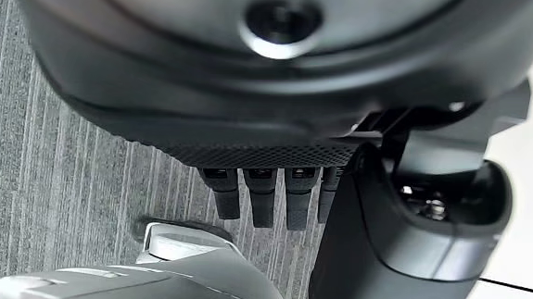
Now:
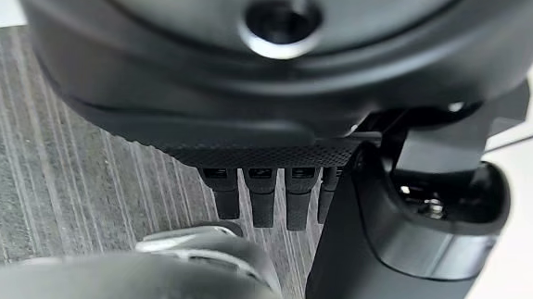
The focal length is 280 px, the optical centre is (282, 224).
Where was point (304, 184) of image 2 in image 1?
on the gripper
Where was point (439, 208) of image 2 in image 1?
on the gripper
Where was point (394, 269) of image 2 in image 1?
on the gripper
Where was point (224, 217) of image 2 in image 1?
on the gripper
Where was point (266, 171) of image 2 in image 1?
on the gripper
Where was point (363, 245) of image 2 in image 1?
on the gripper
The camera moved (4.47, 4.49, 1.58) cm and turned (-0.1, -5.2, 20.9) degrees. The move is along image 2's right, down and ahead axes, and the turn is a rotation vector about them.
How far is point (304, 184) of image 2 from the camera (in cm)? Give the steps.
Match in image 1: it moves with the camera, so can't triangulate
Estimated depth: about 13.2 cm
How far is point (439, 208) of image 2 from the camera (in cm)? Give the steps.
Match in image 1: it moves with the camera, so can't triangulate
Estimated depth: about 6.1 cm
